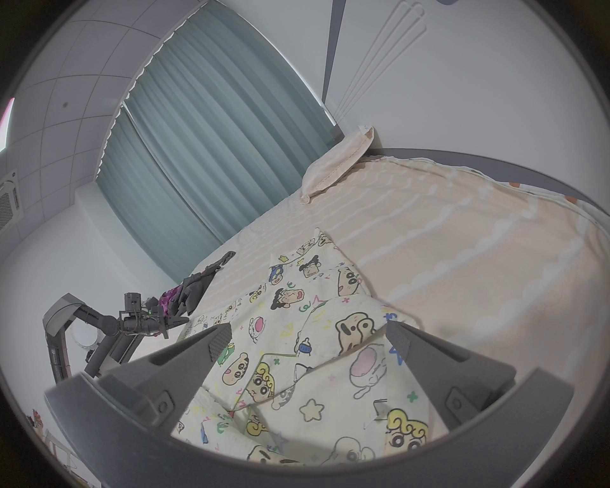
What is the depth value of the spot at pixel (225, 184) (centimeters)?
approximately 157.3 cm

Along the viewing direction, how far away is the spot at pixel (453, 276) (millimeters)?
approximately 130 mm

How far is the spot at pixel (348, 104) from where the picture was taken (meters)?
approximately 0.575 m

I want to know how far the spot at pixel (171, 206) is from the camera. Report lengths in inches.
approximately 66.8 in

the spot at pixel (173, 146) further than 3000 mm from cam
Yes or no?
no

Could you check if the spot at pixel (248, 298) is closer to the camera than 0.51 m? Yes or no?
yes

